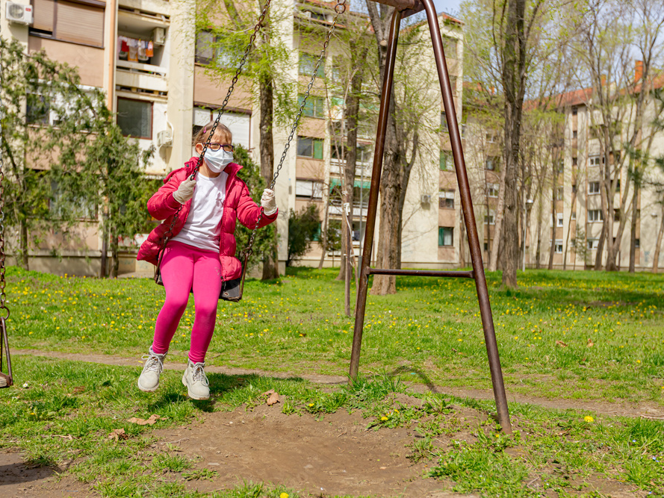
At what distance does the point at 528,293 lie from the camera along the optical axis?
15797 millimetres

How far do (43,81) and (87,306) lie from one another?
10.6m

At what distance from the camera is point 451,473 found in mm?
3338

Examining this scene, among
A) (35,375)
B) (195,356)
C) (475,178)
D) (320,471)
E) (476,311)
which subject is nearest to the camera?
(320,471)

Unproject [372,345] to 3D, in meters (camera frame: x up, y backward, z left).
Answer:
(-1.23, -8.00, -0.51)

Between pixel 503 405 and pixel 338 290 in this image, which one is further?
pixel 338 290

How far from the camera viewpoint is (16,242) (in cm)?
1804

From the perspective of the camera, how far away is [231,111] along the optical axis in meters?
24.7

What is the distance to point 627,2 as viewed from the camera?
60.8 ft

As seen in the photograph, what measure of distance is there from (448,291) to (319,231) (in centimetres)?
1876

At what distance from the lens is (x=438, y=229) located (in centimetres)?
4214

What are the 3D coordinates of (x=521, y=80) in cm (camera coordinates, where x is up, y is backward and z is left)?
(471, -1746, -530)

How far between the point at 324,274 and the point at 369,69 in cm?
921

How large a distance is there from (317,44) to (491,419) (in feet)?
66.6

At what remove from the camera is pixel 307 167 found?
1407 inches

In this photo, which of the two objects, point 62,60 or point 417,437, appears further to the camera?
point 62,60

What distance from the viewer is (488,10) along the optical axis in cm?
1932

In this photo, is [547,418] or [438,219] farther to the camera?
[438,219]

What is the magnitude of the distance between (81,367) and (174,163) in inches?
752

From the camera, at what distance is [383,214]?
608 inches

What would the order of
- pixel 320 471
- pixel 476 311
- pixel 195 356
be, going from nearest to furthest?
pixel 320 471, pixel 195 356, pixel 476 311

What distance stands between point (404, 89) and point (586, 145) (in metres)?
31.2

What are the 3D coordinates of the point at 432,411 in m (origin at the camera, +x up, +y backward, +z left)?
(-1.06, -4.09, -0.65)
